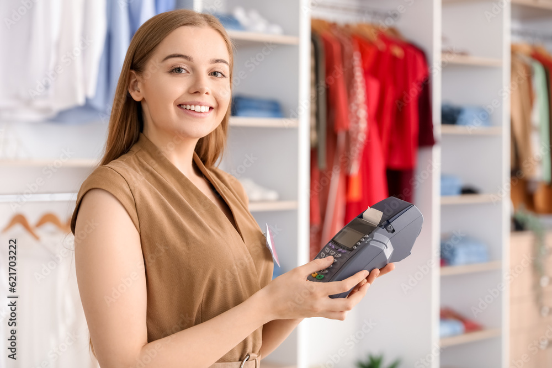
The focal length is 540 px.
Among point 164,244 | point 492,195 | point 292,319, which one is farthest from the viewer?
point 492,195

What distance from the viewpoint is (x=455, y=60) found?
2.96 meters

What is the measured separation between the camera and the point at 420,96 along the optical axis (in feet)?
9.29

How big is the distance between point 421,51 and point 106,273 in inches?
95.5

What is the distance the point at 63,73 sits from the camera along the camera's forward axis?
6.61 feet

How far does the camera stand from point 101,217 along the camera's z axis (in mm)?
844

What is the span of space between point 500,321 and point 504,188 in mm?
779

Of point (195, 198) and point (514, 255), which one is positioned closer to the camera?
point (195, 198)

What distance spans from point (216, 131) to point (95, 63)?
1.00 m

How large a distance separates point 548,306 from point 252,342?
290cm

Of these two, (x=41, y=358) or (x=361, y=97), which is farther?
(x=361, y=97)

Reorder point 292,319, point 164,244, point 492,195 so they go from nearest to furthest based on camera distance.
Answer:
point 164,244
point 292,319
point 492,195

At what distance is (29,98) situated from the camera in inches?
78.0

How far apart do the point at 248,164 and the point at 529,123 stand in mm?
1911

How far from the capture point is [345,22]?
3.00m

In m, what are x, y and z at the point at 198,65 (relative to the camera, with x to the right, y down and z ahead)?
(-0.15, -0.22, 1.01)

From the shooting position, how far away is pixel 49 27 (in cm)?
199

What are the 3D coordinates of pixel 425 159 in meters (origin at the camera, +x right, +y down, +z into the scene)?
(0.80, -0.13, 2.85)

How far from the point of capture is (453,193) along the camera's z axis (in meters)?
3.08

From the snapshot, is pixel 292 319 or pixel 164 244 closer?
pixel 164 244

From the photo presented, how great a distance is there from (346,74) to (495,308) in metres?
1.66

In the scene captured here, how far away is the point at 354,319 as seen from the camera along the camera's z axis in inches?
125

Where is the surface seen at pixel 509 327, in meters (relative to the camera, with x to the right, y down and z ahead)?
(1.41, 0.87, 3.24)
